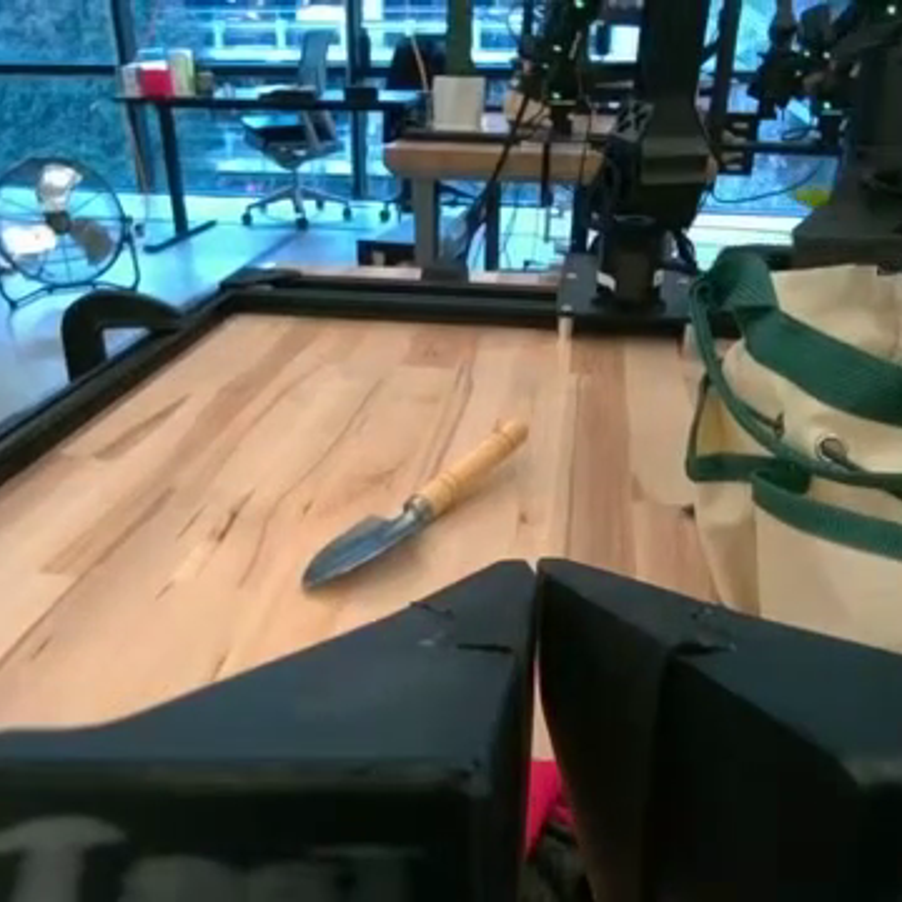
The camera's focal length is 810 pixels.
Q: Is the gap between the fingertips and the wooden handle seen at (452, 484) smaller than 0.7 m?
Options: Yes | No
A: Yes
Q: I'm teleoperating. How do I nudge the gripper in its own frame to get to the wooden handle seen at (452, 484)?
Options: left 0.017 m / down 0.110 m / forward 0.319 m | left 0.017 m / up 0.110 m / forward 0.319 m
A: left 0.017 m / down 0.110 m / forward 0.319 m
